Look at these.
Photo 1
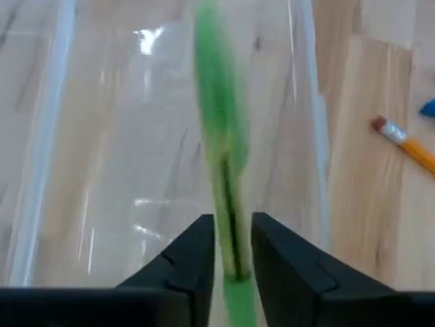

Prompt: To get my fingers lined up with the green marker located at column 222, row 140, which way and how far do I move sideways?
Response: left 0.1 cm

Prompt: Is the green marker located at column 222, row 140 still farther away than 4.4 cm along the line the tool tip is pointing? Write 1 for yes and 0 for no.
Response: 1

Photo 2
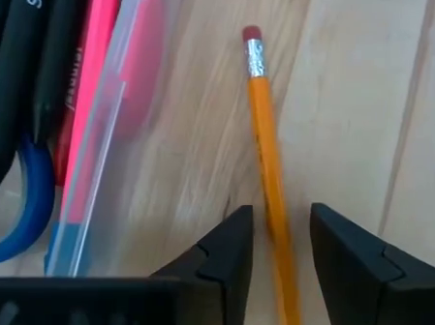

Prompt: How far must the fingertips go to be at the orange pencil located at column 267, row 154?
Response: 2.4 cm

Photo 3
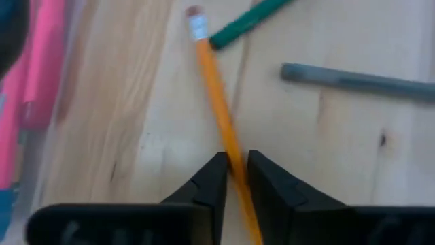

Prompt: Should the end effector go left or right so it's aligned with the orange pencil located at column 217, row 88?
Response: left

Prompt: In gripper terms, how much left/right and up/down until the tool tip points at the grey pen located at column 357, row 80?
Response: right 5.2 cm; up 4.0 cm

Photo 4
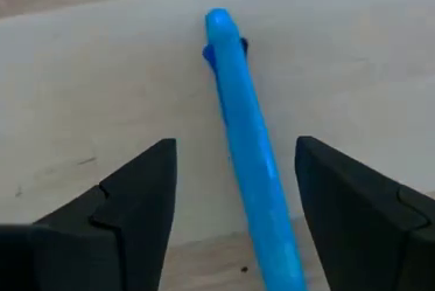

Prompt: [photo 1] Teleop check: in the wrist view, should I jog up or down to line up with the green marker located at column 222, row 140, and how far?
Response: up 1.0 cm

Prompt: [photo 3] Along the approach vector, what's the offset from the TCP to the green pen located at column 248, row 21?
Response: 1.3 cm

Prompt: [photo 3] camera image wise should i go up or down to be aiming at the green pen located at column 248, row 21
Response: up

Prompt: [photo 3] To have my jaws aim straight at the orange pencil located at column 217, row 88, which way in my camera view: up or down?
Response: up

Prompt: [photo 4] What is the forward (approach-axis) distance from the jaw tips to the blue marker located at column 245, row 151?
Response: 1.3 cm

